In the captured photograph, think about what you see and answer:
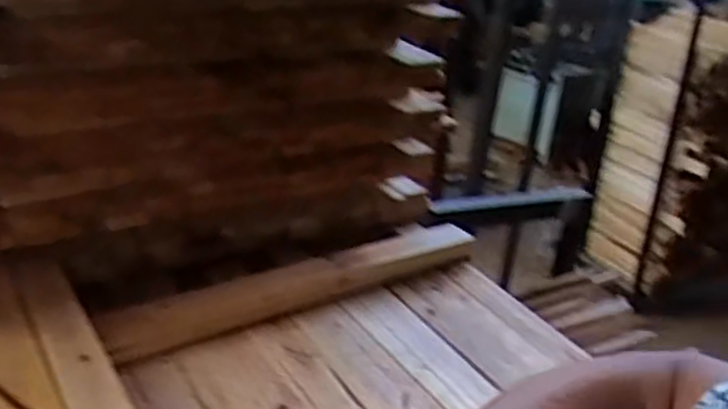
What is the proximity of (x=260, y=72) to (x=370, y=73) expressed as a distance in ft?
0.418

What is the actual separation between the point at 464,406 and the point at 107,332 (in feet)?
1.084

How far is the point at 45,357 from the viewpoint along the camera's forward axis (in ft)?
1.863

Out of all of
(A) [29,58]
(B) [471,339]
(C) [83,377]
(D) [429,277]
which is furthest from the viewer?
(D) [429,277]

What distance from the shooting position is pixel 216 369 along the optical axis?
66.2 cm

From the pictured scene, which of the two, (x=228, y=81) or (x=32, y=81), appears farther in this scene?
(x=228, y=81)

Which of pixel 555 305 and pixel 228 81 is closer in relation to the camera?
pixel 228 81

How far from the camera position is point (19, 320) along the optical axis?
59.6cm

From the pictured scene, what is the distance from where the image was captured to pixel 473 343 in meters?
0.738

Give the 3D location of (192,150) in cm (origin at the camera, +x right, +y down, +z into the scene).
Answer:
(-18.0, -5.7, 75.3)

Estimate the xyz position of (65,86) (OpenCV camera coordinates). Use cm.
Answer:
(-27.6, -10.9, 66.4)

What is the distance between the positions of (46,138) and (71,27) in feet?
0.354

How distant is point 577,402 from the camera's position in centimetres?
37.1

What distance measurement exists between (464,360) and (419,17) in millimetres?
412

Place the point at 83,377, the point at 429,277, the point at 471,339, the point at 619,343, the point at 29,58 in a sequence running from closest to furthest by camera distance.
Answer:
the point at 83,377, the point at 29,58, the point at 471,339, the point at 429,277, the point at 619,343

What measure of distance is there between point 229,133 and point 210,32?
0.347 ft

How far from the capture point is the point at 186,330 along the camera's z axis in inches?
27.00

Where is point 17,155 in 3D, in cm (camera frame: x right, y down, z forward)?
(-32.3, -4.6, 66.8)

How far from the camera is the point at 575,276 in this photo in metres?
1.675

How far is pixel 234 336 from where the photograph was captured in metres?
0.702

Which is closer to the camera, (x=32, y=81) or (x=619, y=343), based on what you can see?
(x=32, y=81)

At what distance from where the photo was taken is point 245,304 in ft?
2.357

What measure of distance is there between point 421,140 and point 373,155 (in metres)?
0.080
